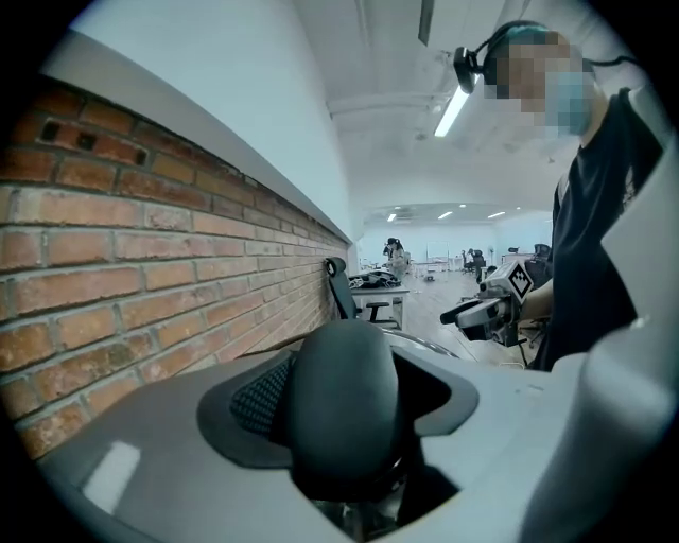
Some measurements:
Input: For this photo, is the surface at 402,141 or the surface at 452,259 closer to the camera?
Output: the surface at 402,141
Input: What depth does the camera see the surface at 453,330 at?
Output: about 6.9 ft
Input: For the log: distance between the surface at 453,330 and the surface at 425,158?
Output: about 10.7 ft
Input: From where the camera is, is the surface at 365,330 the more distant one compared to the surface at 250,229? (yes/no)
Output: no
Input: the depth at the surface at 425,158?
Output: about 8.6 ft
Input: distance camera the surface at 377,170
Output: about 9.5 ft
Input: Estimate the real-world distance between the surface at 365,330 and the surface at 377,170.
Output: about 11.6 ft
